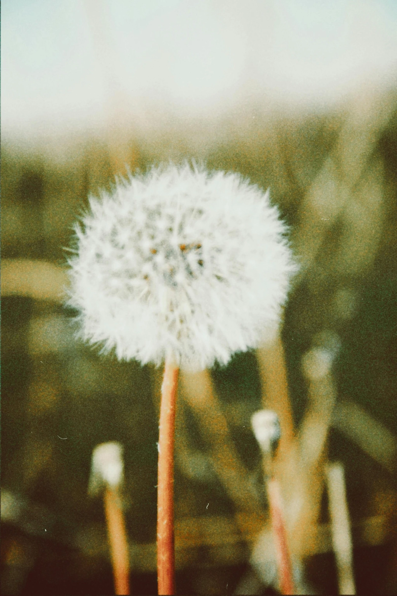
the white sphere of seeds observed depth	8.1 cm
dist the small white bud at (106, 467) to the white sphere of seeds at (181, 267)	5.1 cm
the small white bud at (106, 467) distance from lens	9.8 cm
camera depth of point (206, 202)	8.7 cm
